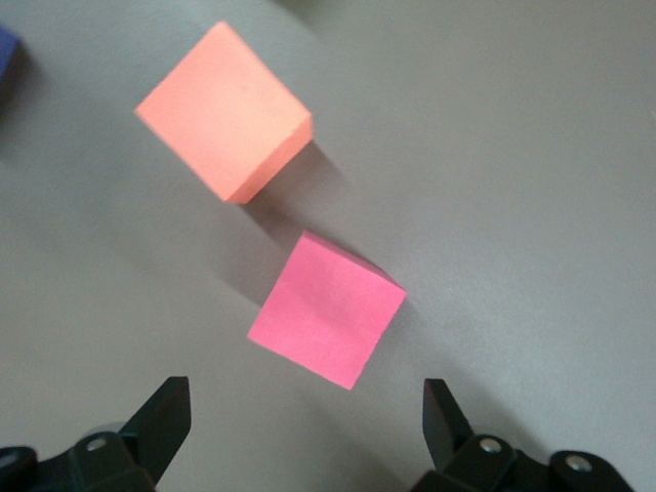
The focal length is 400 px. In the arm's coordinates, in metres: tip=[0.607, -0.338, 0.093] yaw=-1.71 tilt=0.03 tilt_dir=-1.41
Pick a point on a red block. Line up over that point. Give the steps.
Red block: pixel (328, 323)
Spot straight below the gripper: (308, 366)
Offset right in the picture ~ 0.011 m
Offset up in the picture ~ 0.023 m
Picture right, in the arm's axes = (cos(yaw), sin(yaw)) = (cos(-1.71), sin(-1.71)) = (-0.139, -0.990)
Picture up, in the arm's axes = (-sin(yaw), cos(yaw)) = (0.990, -0.139)
Move = offset right * picture right + offset up * picture up = 0.011 * (-0.139, -0.990) + 0.023 * (0.990, -0.139) = (0.021, -0.014) m
Target = tip + move = (0.607, -0.338) + (0.021, -0.014) = (0.628, -0.352) m
Distance to move = sqrt(0.021**2 + (-0.014)**2) = 0.025 m
Lined up already (within 0.02 m)? 0.025 >= 0.02, so no
